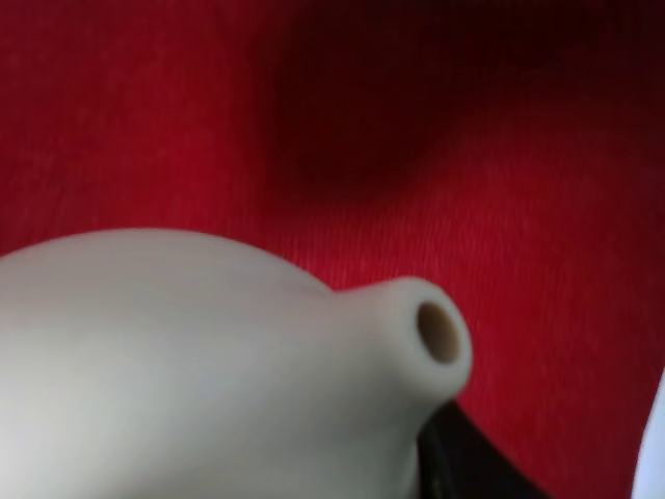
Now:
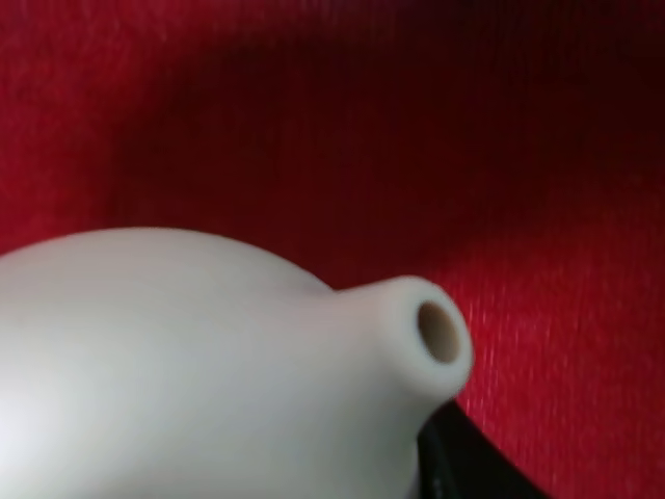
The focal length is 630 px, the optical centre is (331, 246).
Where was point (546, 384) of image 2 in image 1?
[479, 246]
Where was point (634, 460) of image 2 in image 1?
[532, 313]
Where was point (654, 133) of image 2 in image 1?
[580, 81]
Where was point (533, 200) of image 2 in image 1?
[492, 113]
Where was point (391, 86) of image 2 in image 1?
[409, 15]
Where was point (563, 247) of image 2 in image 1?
[507, 151]
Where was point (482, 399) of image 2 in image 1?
[434, 250]
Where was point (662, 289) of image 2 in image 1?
[570, 192]
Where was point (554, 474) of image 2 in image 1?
[475, 313]
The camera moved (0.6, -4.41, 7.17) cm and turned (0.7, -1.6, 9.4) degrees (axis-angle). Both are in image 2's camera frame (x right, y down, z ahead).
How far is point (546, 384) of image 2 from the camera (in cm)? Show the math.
Match in image 1: (479, 246)
Lens distortion: small
With the camera's turn undone = (479, 246) rotated by (-0.7, 1.6, -9.4) degrees = (496, 228)
Parallax in y = 228 − 384 = -156 px
Pixels from centre = 228 − 246 = -18 px
Depth = (focal length × move down − pixels from centre × move ahead) ÷ parallax = (630 × (-4.41) − (-18) × 7.17) ÷ (-156) = (-2778.3 − (-129.06)) ÷ (-156) = -2649.24 ÷ (-156) = 17.0 cm
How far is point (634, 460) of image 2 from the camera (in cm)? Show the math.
Match in image 1: (532, 313)
Lens distortion: small
With the camera's turn undone = (532, 313) rotated by (-0.7, 1.6, -9.4) degrees = (561, 286)
Parallax in y = 286 − 460 = -174 px
Pixels from centre = 286 − 246 = 40 px
Depth = (focal length × move down − pixels from centre × move ahead) ÷ parallax = (630 × (-4.41) − 40 × 7.17) ÷ (-174) = (-2778.3 − 286.8) ÷ (-174) = -3065.1 ÷ (-174) = 17.6 cm
